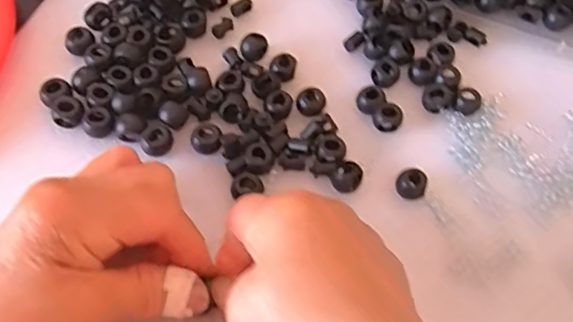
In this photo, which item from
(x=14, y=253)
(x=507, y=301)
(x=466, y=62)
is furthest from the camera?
(x=466, y=62)

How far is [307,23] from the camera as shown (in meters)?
0.381

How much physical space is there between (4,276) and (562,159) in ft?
0.962

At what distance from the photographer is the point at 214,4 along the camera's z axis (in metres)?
0.382

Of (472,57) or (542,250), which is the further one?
(472,57)

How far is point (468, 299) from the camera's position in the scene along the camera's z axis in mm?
296

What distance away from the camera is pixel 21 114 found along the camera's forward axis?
330mm

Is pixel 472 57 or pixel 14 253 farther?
pixel 472 57

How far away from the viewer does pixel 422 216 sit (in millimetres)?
317

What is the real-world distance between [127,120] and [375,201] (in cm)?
14.3

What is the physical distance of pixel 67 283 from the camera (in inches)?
8.97

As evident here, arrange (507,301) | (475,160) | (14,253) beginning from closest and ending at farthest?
(14,253)
(507,301)
(475,160)

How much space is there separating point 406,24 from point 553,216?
0.148m

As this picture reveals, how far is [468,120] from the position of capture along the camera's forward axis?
349mm

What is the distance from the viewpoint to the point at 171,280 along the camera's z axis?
0.268 m

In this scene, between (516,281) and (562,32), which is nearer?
(516,281)

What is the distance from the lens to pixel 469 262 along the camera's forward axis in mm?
306

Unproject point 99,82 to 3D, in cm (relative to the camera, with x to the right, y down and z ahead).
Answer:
(-10.7, -4.5, 33.6)

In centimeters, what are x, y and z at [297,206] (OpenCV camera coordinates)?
(0.4, 1.7, 22.1)

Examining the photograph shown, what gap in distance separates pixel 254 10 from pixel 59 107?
13.7 cm

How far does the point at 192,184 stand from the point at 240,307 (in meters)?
0.125

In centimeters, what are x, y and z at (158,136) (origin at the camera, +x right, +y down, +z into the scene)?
(-7.0, -1.4, 32.3)

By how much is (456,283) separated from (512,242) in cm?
4.1
